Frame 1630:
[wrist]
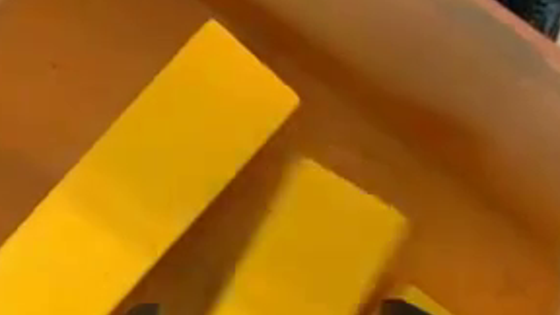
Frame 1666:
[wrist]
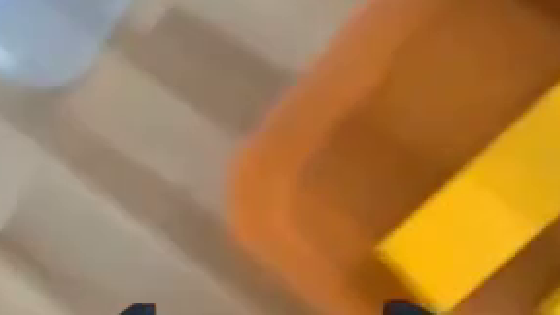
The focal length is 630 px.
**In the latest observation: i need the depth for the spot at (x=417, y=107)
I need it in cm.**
22.6

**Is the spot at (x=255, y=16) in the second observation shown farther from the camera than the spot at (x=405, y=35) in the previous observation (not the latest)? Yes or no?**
Yes.

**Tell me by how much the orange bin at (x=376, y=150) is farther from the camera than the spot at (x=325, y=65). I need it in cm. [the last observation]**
6.4

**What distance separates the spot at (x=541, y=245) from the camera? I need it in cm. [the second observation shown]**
22.0

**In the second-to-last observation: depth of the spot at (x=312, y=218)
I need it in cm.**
14.9

